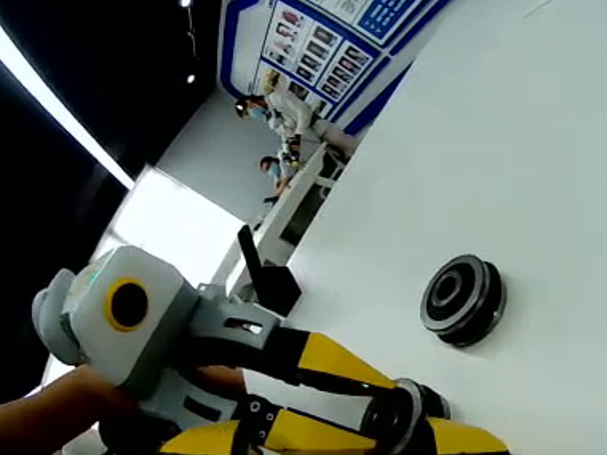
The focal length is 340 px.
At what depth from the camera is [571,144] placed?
139 mm

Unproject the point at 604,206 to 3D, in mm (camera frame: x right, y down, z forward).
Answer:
(126, -14, 101)

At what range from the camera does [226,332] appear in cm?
17.3

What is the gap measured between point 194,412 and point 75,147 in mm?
3635

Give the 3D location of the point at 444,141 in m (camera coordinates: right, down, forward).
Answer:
(0.142, -0.092, 0.317)

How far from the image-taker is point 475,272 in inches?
5.37

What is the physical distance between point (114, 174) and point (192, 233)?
125.2 cm

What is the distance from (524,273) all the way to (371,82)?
3267 millimetres

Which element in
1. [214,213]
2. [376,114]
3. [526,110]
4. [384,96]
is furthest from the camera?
[214,213]

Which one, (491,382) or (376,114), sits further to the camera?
(376,114)

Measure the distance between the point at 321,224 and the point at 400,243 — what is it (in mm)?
353

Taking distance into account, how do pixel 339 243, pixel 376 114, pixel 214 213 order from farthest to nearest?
pixel 214 213
pixel 376 114
pixel 339 243

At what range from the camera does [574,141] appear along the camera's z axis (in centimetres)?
13.8

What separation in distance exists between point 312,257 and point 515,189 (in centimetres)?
39.1

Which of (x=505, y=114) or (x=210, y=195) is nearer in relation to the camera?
(x=505, y=114)

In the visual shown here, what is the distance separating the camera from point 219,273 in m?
4.058

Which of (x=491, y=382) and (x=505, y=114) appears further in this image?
(x=505, y=114)

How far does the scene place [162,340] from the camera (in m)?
0.157

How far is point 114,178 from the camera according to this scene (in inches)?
147.31

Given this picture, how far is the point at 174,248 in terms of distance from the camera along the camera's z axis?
4.029 meters

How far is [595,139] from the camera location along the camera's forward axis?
122 mm

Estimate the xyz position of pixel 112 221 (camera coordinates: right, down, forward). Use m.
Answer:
(-2.503, -0.147, 3.940)
